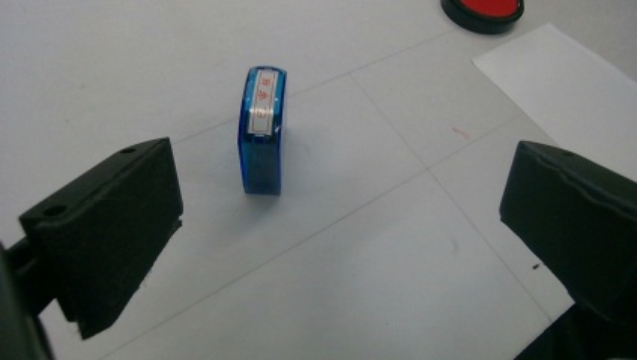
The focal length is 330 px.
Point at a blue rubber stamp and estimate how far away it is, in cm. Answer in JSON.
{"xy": [259, 141], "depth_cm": 14.4}
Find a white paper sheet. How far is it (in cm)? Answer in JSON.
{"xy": [571, 92], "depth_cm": 25.3}
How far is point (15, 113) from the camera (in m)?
0.197
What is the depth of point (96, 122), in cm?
20.0
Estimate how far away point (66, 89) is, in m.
0.208
